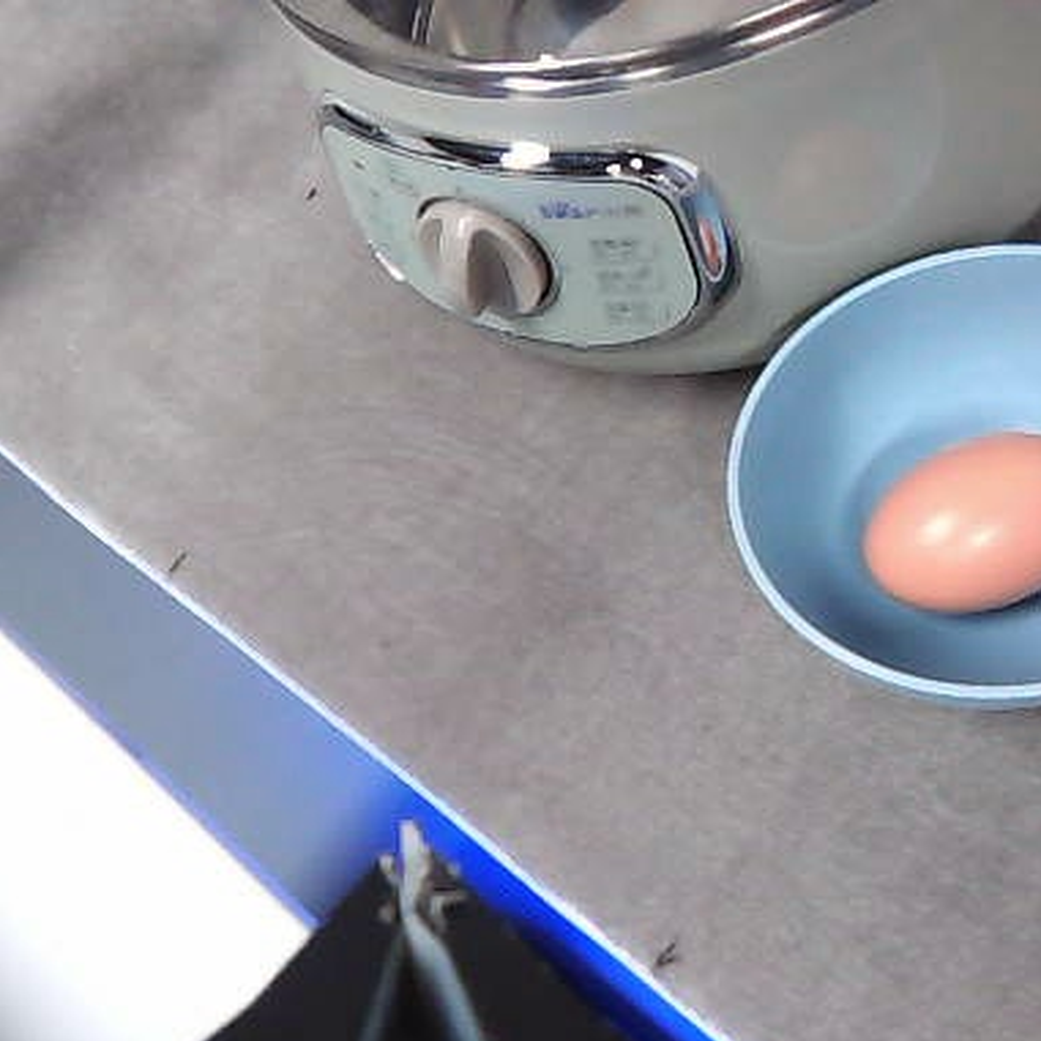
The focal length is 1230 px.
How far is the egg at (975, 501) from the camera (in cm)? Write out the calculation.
Actual size ≈ 4.2 cm
Edges: (949, 448), (1024, 597)
Size in pixels = sqrt((1024 - 949)^2 + (597 - 448)^2) = 167 px
Distance = focal length * actual size / size in pixels = 1230 * 4.2 / 167 = 30.9 cm
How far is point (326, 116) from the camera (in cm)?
33.3
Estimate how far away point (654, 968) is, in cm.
33.5
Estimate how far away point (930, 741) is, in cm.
33.2
